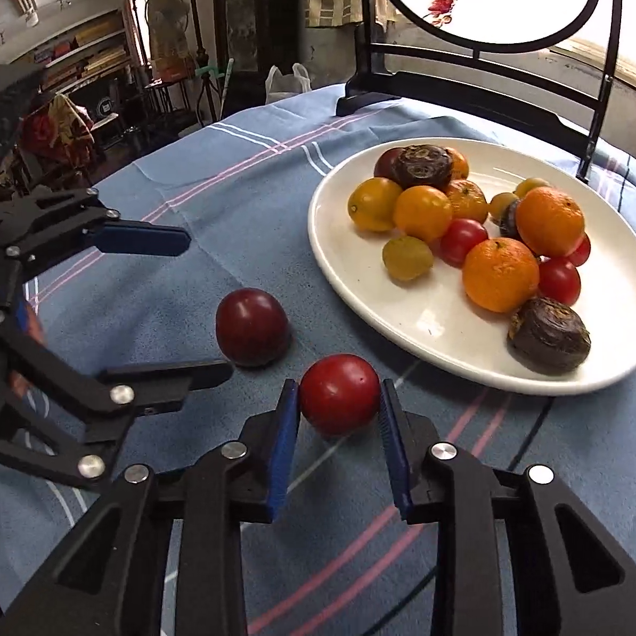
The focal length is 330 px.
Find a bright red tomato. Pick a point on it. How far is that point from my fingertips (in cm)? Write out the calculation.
Where the fingertips would meet: pixel (342, 396), depth ~ 12.9 cm
Bright red tomato: pixel (340, 393), depth ~ 11.2 cm
Ahead = object depth - fingertip depth = 11.2 - 12.9 = -1.7 cm
Right of the fingertips ~ -0.1 cm
Down from the fingertips ~ -0.6 cm
Distance = sqrt(ahead**2 + right**2 + down**2) = sqrt((-1.7)**2 + (-0.1)**2 + (-0.6)**2) = 1.8 cm
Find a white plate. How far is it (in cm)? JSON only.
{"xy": [391, 329], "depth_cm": 13.5}
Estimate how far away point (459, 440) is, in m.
0.136
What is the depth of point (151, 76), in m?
2.255
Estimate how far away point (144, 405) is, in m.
0.093
